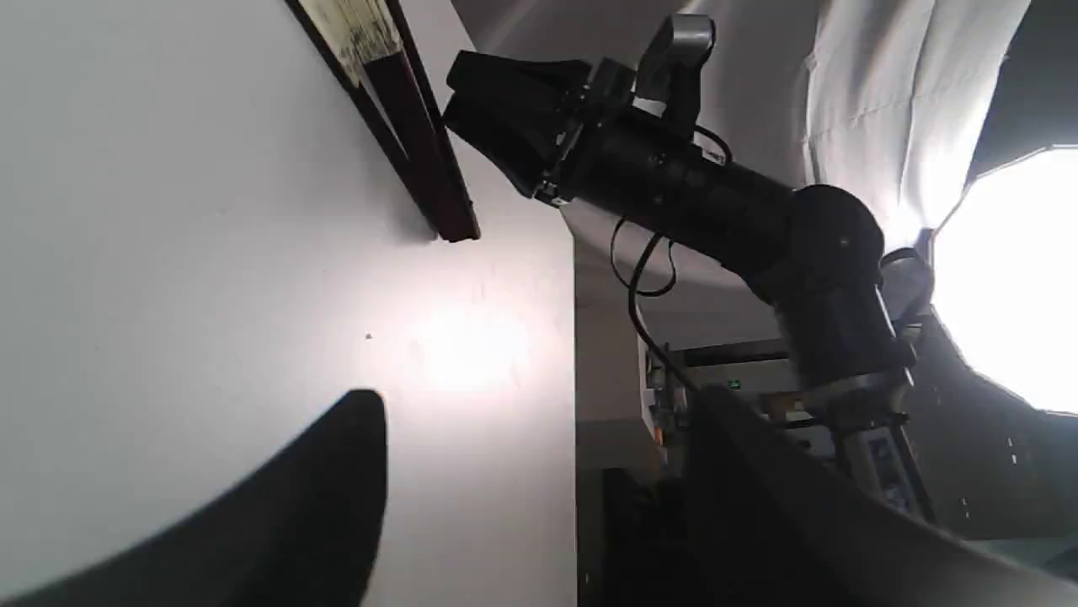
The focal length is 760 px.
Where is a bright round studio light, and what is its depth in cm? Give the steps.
Position in the image: (1008, 239)
Edges: (1005, 166), (1005, 388)
Span in pixels = 388 - 166 = 222 px
Physical span ≈ 79.8 cm
Distance from the camera = focal length · physical span / span in pixels = 760 · 79.8 / 222 = 273.2 cm
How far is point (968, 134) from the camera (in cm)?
218.3
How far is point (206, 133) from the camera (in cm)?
29.2
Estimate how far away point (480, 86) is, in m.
0.431
